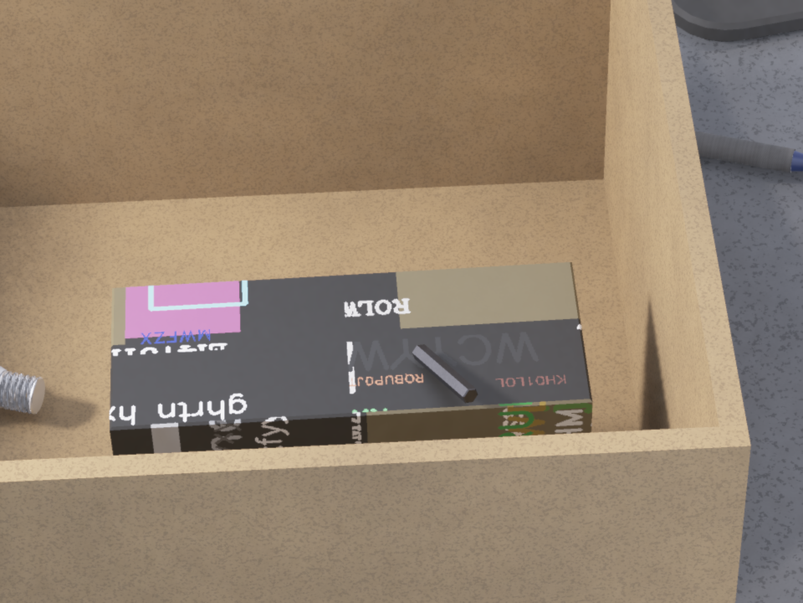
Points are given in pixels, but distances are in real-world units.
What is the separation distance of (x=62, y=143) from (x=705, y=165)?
0.829 feet

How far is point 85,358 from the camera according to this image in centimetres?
104.2

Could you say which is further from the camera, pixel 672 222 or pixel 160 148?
pixel 160 148

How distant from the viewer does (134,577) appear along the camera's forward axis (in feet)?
2.654

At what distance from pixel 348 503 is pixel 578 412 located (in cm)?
13.2

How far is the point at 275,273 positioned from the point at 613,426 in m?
0.148

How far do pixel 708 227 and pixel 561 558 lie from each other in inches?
4.37

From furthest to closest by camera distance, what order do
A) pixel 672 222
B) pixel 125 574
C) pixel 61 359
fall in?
pixel 61 359, pixel 672 222, pixel 125 574

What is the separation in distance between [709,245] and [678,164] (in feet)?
0.120

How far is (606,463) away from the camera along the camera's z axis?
78.3 centimetres

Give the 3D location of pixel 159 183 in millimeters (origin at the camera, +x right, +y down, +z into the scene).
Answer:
(-94, -46, 1096)

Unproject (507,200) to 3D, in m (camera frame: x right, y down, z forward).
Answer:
(0.041, -0.039, 1.098)

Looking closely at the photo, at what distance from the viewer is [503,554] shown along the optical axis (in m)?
0.809

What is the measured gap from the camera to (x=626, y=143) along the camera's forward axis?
1.007 metres

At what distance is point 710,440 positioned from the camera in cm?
78.3

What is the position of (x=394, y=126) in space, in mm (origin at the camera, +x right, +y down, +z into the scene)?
(-3, -67, 1081)

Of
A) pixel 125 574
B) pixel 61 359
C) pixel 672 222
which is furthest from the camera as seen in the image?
pixel 61 359

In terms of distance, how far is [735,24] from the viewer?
1161 mm

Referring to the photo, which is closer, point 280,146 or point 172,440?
point 172,440

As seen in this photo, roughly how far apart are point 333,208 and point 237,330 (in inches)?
7.23

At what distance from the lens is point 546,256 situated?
42.34 inches

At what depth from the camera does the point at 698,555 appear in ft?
2.669

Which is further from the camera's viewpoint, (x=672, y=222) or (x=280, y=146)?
(x=280, y=146)
